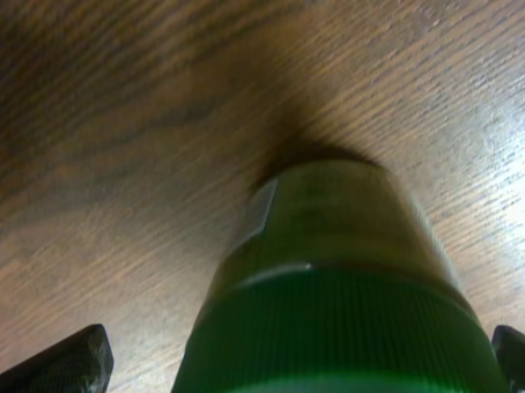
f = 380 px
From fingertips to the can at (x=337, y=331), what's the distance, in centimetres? Around 4.1 centimetres to the can at (x=337, y=331).
